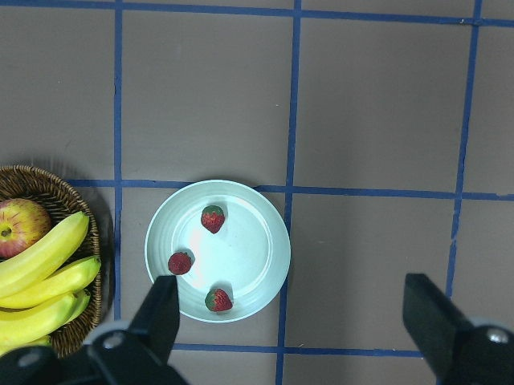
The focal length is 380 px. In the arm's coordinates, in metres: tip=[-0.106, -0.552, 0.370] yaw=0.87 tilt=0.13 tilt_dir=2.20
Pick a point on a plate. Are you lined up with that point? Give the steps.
Plate: pixel (242, 260)
Spot straight below the gripper: (270, 197)
Error right in the picture ≈ -0.040 m
Error up in the picture ≈ -0.086 m
Picture right, in the arm's axes = (cos(yaw), sin(yaw)) = (cos(0.87), sin(0.87)) = (0.645, 0.764)
Picture up, in the arm's axes = (-sin(yaw), cos(yaw)) = (-0.764, 0.645)
Move = error right × picture right + error up × picture up = -0.040 × (0.645, 0.764) + (-0.086) × (-0.764, 0.645) = (0.040, -0.086) m
Target = tip + move = (-0.106, -0.552) + (0.040, -0.086) = (-0.066, -0.638) m
Distance to move = √(0.040² + (-0.086)²) = 0.095 m
Lined up (within 0.02 m)? 0.095 ≥ 0.02, so no
